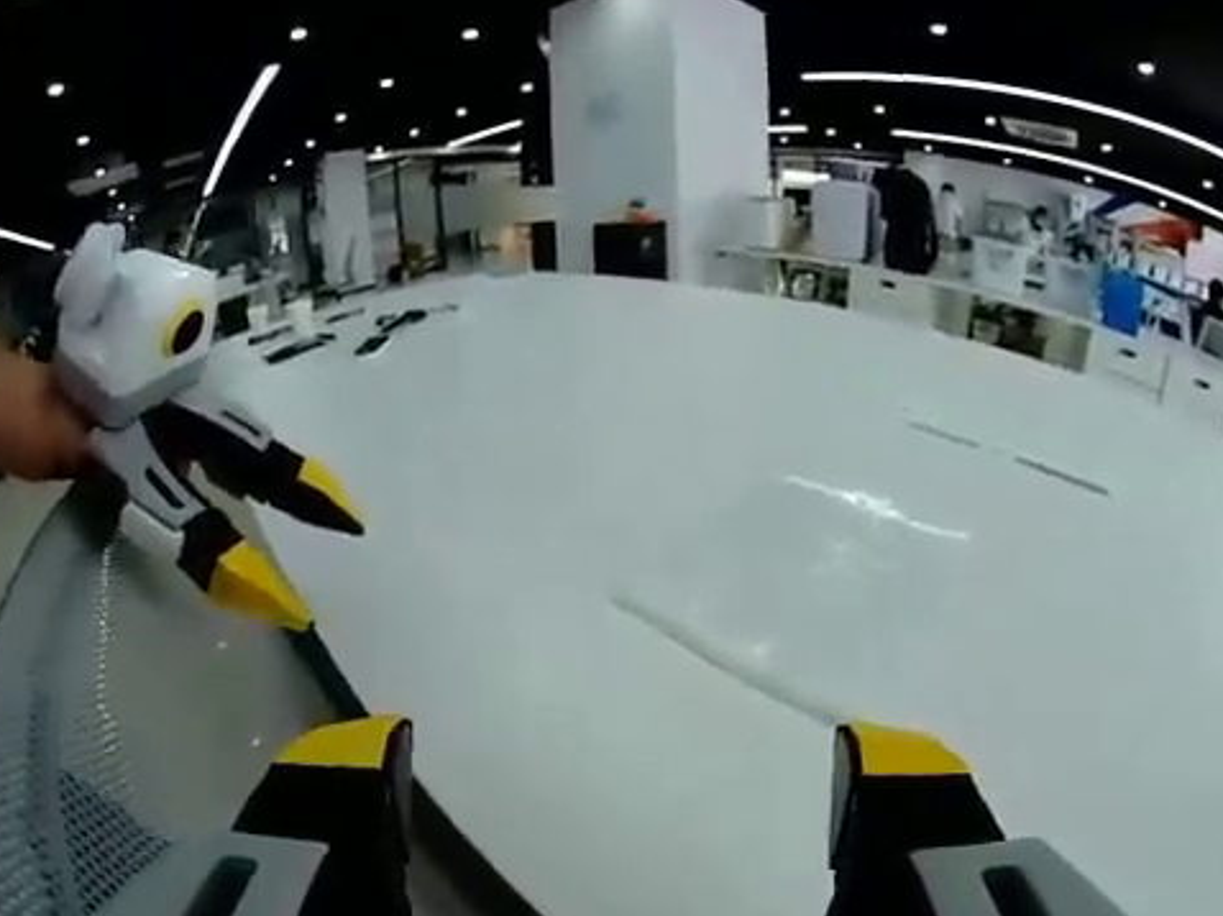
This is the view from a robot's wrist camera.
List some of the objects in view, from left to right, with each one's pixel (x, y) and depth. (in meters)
1. black box: [628, 249]; 2.732 m
2. white cabinet: [876, 292]; 2.189 m

